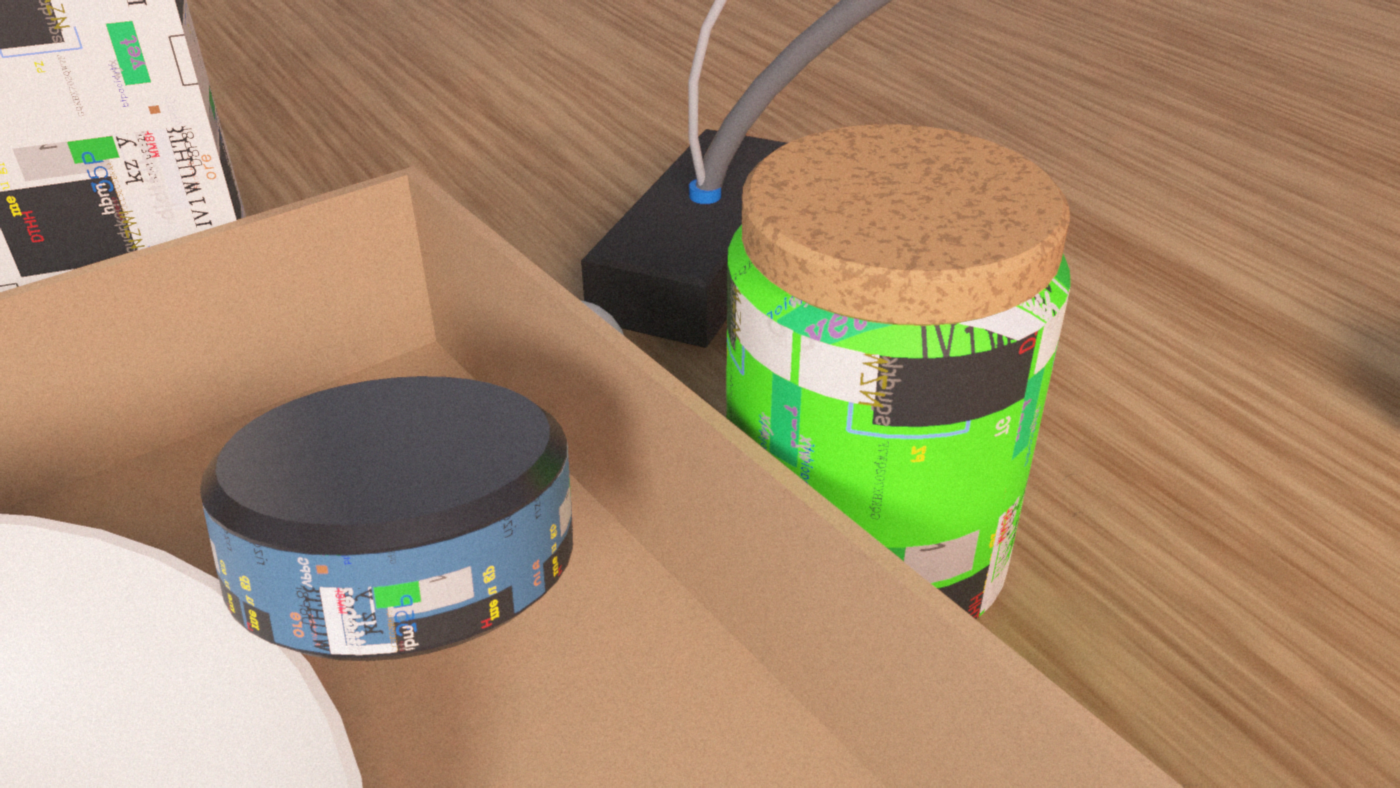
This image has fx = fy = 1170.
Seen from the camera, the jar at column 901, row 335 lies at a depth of 27.0 centimeters.
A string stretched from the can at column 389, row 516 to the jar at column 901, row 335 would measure 12.1 centimeters.
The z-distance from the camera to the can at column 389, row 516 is 24.6 centimeters.
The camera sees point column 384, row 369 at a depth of 44.4 centimeters.
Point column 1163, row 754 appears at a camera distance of 31.0 centimeters.
